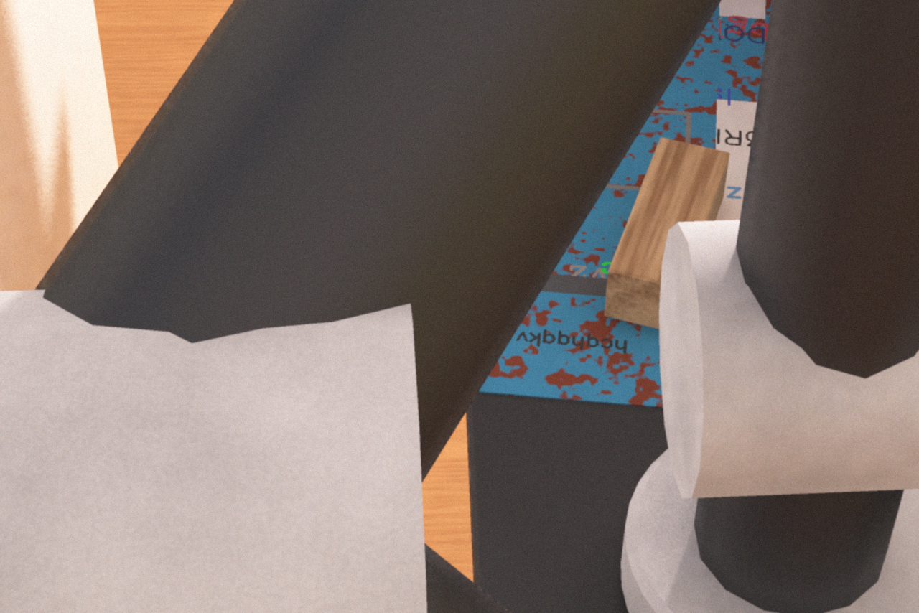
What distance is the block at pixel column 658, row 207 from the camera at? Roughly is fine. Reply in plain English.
Looks like 102 cm.

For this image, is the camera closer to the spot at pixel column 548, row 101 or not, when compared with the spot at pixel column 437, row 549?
yes

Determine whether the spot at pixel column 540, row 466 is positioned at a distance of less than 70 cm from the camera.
no

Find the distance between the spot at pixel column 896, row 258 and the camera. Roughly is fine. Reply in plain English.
The depth is 70 cm.

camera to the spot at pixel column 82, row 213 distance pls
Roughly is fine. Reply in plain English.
The camera is 155 cm from the spot at pixel column 82, row 213.

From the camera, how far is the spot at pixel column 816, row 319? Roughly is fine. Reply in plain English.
73 cm or so.

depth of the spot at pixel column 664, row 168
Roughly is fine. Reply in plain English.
Roughly 104 cm from the viewpoint.

